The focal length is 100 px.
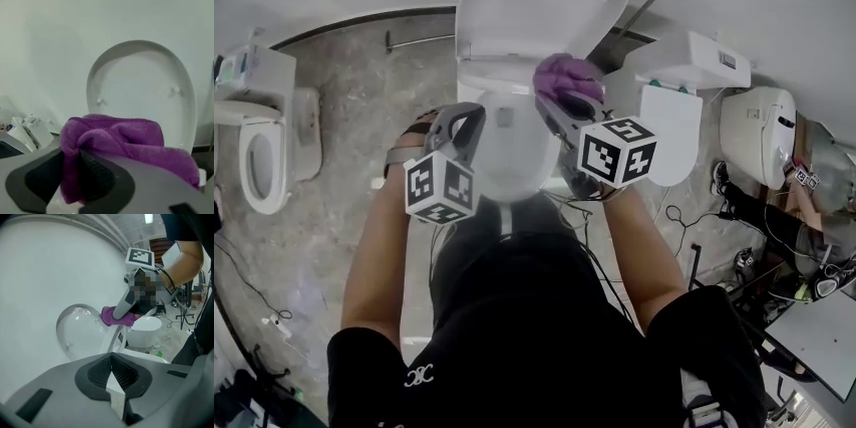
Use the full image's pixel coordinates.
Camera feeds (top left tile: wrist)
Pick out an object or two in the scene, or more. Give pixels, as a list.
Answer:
- purple cloth (115,140)

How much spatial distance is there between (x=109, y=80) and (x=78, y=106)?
665mm

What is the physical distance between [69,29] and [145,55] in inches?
21.93

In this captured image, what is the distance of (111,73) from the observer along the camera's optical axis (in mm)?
344

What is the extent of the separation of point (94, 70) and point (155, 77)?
20.1 centimetres

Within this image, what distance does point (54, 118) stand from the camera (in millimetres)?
1280

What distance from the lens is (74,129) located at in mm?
99

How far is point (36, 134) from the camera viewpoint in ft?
2.727

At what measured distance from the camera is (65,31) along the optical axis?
1.727ft

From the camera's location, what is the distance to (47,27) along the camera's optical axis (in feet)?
1.683

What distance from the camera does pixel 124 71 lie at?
329mm

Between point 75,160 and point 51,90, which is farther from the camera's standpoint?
point 51,90

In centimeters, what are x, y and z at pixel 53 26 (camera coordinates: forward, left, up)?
(50.4, 34.2, 60.6)

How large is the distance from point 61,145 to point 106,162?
4.7 centimetres

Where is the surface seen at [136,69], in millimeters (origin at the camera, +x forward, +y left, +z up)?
(314, -101, 118)

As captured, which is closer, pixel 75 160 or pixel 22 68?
pixel 75 160

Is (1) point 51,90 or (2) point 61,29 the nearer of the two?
(2) point 61,29

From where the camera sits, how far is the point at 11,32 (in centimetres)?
55.1
